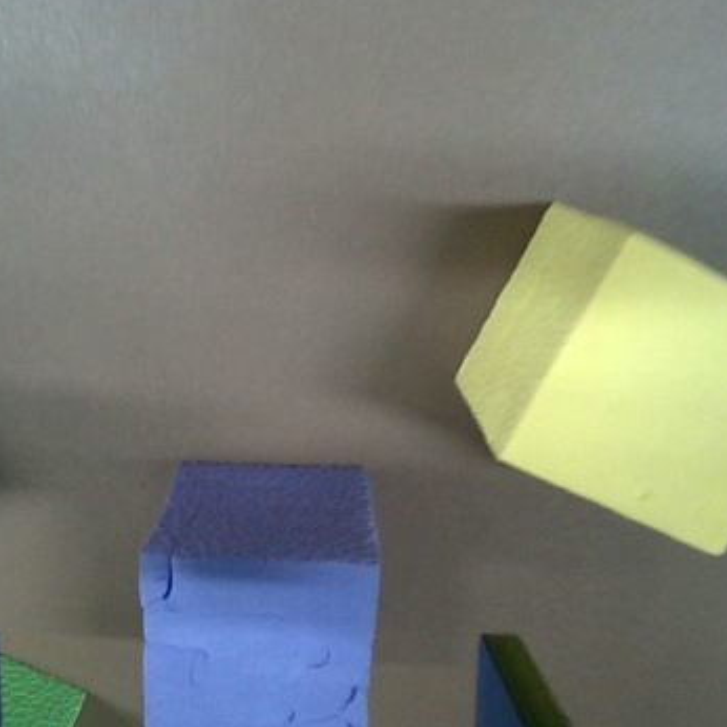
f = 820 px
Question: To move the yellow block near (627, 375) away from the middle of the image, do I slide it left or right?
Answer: right

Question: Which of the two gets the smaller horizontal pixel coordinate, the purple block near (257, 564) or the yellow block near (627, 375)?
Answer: the purple block

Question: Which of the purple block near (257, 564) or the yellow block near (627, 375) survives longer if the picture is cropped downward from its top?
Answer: the purple block

